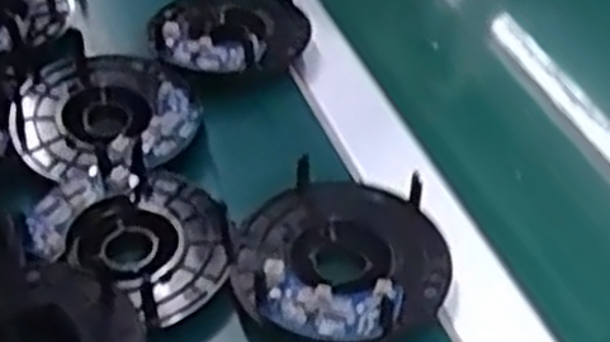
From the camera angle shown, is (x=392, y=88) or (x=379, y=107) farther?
(x=392, y=88)

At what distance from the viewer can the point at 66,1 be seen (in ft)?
2.137

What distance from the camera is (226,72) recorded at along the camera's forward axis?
581 mm

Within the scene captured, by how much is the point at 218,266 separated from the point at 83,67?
6.83 inches

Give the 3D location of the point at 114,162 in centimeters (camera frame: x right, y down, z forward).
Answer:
(-10.0, -0.4, 51.3)

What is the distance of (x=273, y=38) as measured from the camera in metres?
0.597

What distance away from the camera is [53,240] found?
0.471 m

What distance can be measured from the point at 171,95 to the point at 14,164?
0.093m

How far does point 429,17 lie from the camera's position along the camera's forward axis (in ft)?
2.961

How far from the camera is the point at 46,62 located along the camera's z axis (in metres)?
0.575

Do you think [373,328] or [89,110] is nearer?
[373,328]

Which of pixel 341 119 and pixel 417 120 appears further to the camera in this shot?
pixel 417 120

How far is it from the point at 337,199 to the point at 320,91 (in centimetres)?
14.0

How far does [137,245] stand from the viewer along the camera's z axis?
486 millimetres

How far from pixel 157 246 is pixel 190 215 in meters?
0.025

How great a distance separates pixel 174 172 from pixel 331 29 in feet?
0.626

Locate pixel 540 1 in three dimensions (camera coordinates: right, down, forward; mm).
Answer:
(295, -212, 1210)

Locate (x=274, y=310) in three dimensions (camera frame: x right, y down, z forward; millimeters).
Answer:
(-14, 63, 439)

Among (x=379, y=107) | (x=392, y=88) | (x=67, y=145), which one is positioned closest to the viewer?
(x=67, y=145)

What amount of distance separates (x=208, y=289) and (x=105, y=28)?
1.100ft

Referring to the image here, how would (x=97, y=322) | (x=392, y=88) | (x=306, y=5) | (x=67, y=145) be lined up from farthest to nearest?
(x=392, y=88) > (x=306, y=5) > (x=67, y=145) > (x=97, y=322)

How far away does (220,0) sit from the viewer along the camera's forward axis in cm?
63.6

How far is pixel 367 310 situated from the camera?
0.437m
